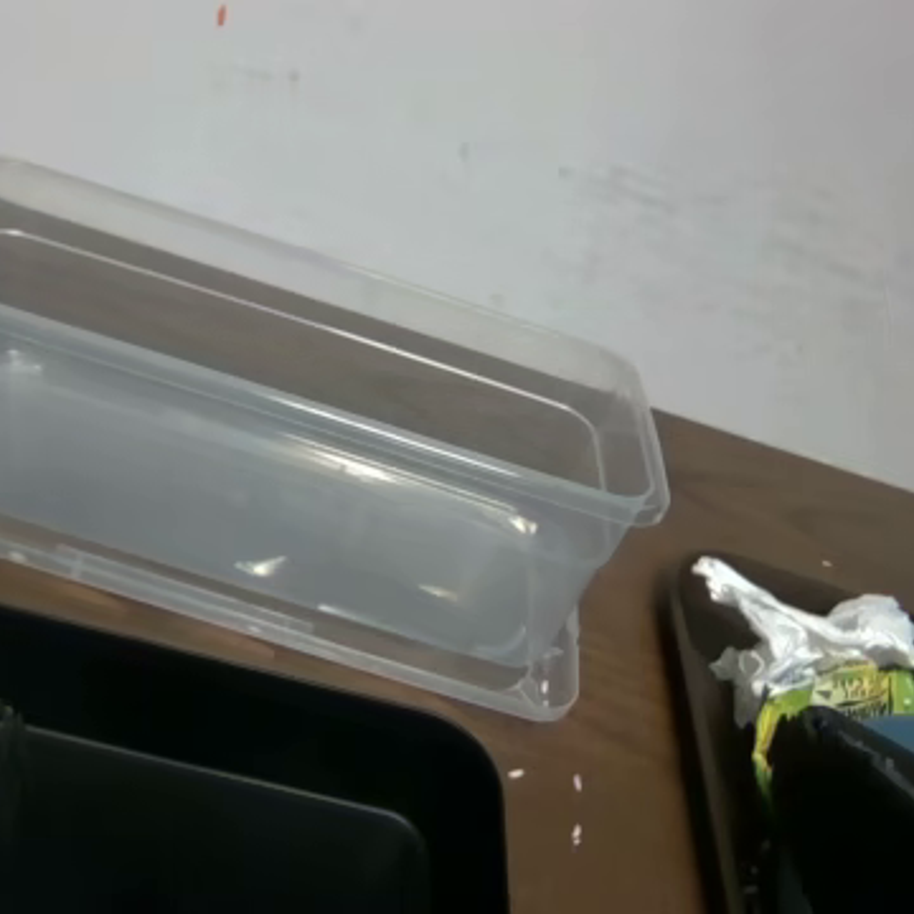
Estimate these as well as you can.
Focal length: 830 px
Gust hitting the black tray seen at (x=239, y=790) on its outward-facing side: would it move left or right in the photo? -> right
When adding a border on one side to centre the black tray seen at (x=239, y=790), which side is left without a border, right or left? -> right
